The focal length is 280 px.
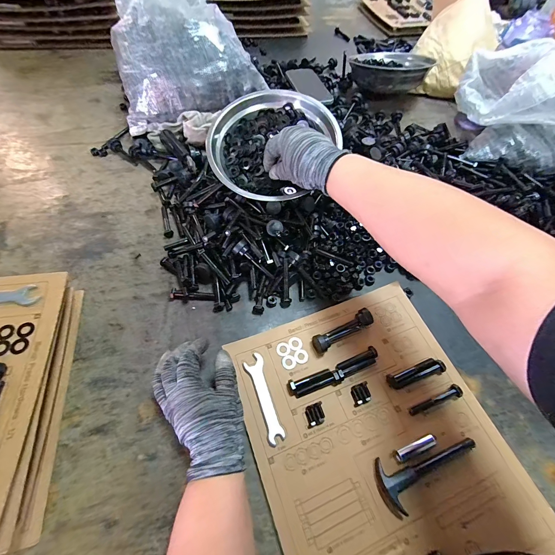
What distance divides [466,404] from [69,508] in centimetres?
49.7

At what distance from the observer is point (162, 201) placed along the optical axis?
0.54m

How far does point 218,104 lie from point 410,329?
580 millimetres

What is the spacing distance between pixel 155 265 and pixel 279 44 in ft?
2.93

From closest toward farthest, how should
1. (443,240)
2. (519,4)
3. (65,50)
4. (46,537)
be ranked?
(443,240) < (46,537) < (65,50) < (519,4)

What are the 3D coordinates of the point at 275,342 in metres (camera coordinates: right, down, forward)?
(-0.002, 0.095, 0.414)

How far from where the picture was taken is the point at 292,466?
0.34 meters

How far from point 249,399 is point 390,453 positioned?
0.19 meters

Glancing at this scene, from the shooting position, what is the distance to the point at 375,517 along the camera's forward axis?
12.58 inches

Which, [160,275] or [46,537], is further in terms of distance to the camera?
[160,275]

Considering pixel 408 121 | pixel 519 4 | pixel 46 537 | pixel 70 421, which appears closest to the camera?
pixel 46 537

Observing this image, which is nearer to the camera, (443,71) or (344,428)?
(344,428)

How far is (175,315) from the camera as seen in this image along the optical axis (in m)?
0.43

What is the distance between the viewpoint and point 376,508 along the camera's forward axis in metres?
0.32

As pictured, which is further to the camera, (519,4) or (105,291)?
(519,4)

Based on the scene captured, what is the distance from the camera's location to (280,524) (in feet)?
1.01

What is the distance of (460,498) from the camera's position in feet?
1.09

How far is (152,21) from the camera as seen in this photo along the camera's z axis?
1.740 ft

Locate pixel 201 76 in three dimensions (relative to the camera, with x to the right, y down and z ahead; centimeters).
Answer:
(-14.9, -39.7, 55.4)

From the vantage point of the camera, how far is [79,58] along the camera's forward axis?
810 mm

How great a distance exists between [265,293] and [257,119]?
1.005ft

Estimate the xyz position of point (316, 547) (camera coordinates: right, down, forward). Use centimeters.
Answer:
(4.2, 29.2, 30.4)

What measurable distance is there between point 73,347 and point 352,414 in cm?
39.8
